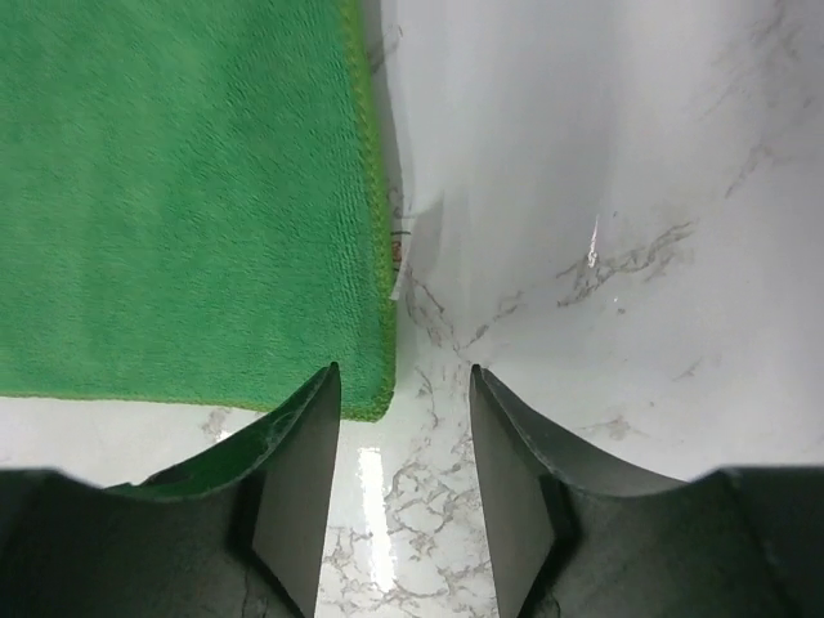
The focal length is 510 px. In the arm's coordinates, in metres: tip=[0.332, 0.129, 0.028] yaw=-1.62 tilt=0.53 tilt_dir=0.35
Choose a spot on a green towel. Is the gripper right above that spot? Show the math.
Green towel: at (196, 228)
Going straight down, the gripper lands at: (416, 352)
Error right in the picture: about -0.067 m
Error up in the picture: about 0.041 m
Picture right, in the arm's axes = (cos(yaw), sin(yaw)) = (cos(-1.62), sin(-1.62)) = (-0.049, -0.999)
Picture up, in the arm's axes = (-sin(yaw), cos(yaw)) = (0.999, -0.049)
Move = error right * picture right + error up * picture up = -0.067 * (-0.049, -0.999) + 0.041 * (0.999, -0.049) = (0.044, 0.065) m
New position = tip + move = (0.332, 0.129) + (0.044, 0.065) = (0.376, 0.194) m
Distance to move = sqrt(0.044^2 + 0.065^2) = 0.078 m
Lined up (within 0.02 m)? 0.078 >= 0.02, so no
